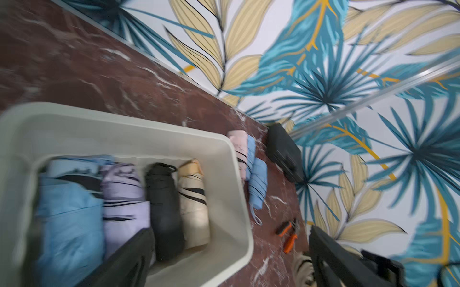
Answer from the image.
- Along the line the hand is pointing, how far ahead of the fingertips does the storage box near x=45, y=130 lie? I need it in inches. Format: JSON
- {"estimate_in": 3.9}
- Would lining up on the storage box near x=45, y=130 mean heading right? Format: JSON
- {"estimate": false}
